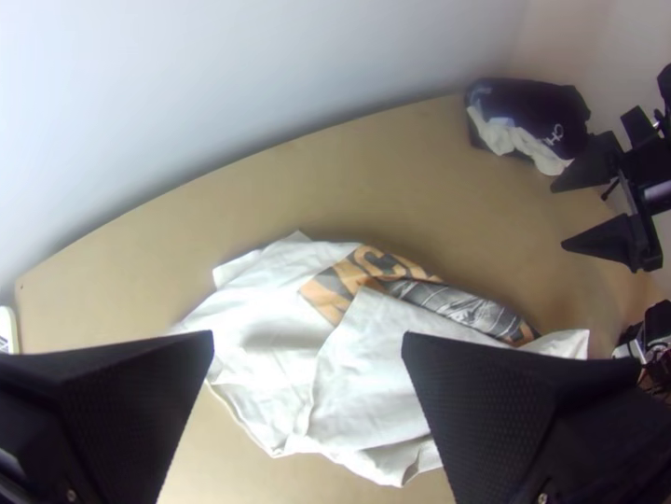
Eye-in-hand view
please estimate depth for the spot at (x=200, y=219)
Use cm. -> 47.0 cm
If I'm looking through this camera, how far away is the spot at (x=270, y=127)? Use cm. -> 64.6 cm
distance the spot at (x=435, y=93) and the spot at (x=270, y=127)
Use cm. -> 50.3 cm
